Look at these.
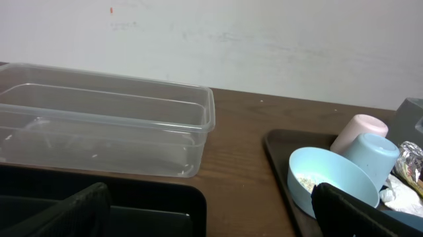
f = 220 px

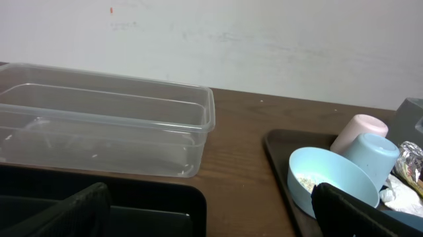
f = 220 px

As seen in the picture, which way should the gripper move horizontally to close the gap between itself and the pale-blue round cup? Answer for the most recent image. right
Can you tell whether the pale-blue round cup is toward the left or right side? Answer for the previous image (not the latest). right
